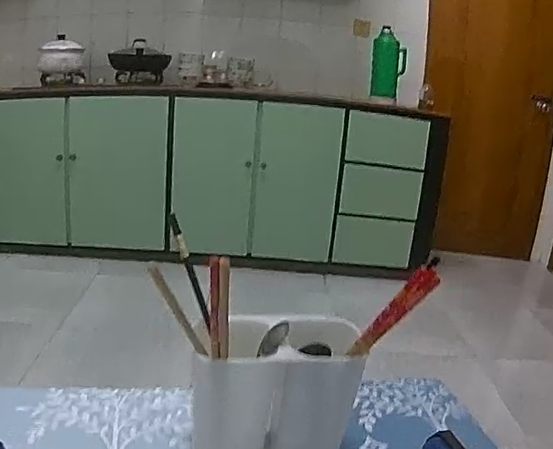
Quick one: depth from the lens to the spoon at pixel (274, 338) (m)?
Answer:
0.423m
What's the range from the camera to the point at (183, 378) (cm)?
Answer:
141.9cm
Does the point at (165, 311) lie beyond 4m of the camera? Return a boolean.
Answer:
False
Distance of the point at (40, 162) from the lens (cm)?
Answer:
211.4cm
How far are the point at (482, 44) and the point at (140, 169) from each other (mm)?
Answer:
1954mm
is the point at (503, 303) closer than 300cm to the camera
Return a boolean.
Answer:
True
